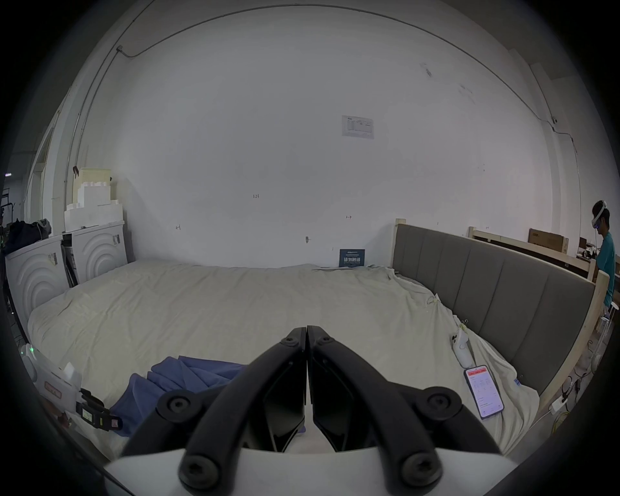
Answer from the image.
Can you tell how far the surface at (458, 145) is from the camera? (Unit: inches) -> About 41.6 in
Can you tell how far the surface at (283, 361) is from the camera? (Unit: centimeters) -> About 7.0 cm
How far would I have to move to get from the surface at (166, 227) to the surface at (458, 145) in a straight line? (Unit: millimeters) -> About 2470 mm
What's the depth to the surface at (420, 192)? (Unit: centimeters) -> About 115.2 cm
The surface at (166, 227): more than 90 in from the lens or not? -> No
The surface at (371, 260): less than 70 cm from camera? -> No
